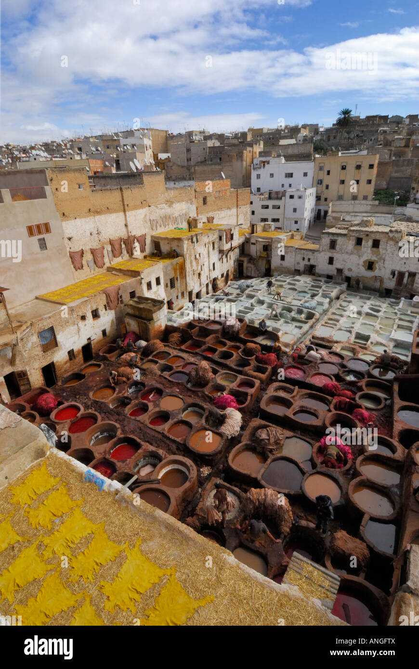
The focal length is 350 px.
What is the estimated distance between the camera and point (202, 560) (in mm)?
7543

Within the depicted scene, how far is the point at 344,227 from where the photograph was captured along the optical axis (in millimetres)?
32688

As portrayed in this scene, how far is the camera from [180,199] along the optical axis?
31.4 m

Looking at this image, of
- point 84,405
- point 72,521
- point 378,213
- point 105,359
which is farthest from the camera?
point 378,213

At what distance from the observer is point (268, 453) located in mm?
14195

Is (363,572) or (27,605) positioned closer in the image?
(27,605)

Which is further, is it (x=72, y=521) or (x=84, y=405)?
(x=84, y=405)

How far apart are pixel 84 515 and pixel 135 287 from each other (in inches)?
619

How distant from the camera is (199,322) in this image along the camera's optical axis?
79.5ft

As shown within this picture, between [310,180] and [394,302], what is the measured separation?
1232 inches

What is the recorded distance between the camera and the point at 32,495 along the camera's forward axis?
891 centimetres

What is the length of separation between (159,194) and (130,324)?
40.9ft

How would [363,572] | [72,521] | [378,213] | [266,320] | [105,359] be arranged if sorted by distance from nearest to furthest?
1. [72,521]
2. [363,572]
3. [105,359]
4. [266,320]
5. [378,213]

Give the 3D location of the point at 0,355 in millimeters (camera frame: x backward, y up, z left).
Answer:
(-15734, -943, 9421)

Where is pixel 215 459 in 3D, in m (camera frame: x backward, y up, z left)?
(-14.12, -5.07, -0.24)

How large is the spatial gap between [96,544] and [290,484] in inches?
304

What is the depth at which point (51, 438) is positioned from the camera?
1366cm

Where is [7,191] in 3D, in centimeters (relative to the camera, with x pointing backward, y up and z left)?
(-1733, 710, 1002)

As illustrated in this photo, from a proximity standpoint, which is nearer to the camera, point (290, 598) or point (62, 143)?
point (290, 598)

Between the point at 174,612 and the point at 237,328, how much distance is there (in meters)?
17.3

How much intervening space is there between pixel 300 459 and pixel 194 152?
56.6m

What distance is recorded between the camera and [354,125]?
73.2 meters

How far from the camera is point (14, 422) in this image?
10086mm
